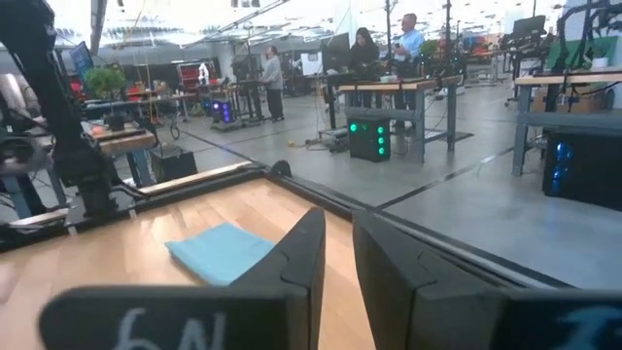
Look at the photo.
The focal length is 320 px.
From the current fingertip position, the teal cloth near (219, 253) is reached by moving 14.5 centimetres to the left, 21.7 centimetres down and 29.6 centimetres forward.
